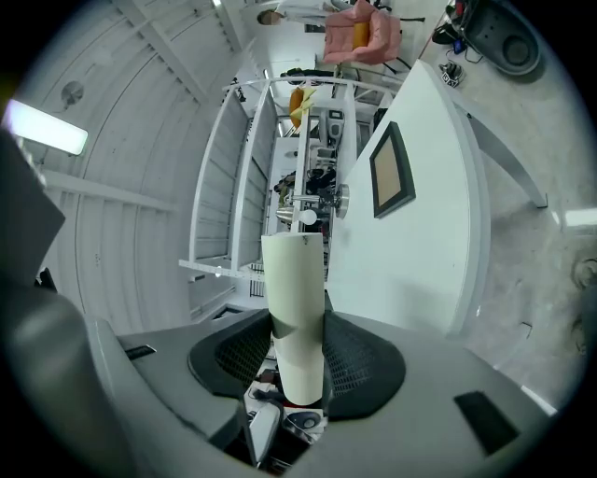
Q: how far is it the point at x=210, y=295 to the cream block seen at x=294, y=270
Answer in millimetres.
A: 6182
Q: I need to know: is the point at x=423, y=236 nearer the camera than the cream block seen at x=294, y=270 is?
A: No
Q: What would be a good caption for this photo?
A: A gripper holds up a whitish cylinder beside a white table in a bright workspace.
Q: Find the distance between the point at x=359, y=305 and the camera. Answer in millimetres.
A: 311
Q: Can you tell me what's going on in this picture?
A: A fisheye view, turned on its side, shows a gripper with dark ribbed fingers holding a pale cylinder near a white table in a large room with a pink armchair in the background.
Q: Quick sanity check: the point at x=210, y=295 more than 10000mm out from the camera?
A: No
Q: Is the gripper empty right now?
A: No, it is holding an object between its fingers.
